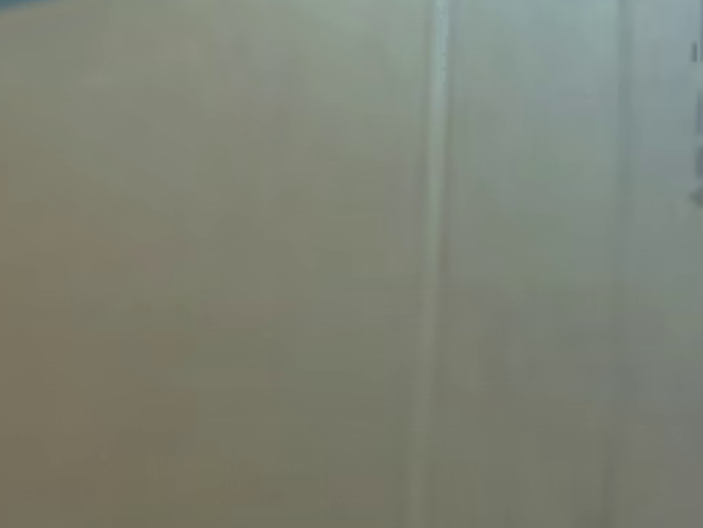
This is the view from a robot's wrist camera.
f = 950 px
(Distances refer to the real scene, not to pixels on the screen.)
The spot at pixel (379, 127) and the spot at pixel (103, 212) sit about 298 millimeters from each other.
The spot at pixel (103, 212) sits 913 millimeters from the camera.
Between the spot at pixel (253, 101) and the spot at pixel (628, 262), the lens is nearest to the spot at pixel (628, 262).
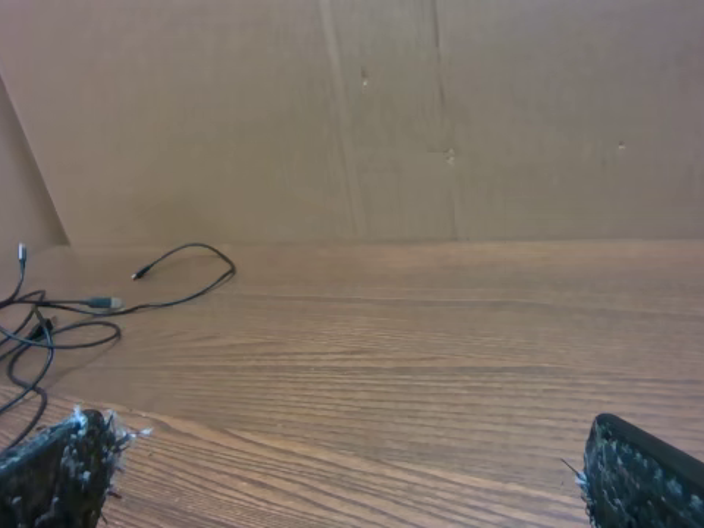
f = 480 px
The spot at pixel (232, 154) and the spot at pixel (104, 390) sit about 402 millimeters from each other.
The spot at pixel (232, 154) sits 739 millimeters from the camera.
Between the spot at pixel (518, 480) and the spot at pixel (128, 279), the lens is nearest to the spot at pixel (518, 480).
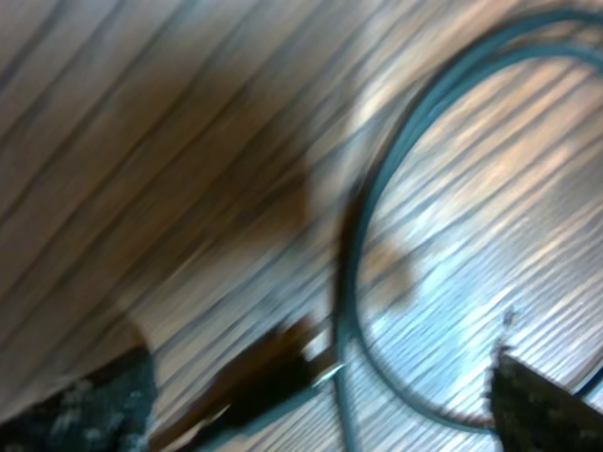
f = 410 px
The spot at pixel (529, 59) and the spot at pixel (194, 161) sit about 79 millimeters from each other.
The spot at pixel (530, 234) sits 109 millimeters from the camera.
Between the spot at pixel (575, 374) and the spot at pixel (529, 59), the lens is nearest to the spot at pixel (529, 59).
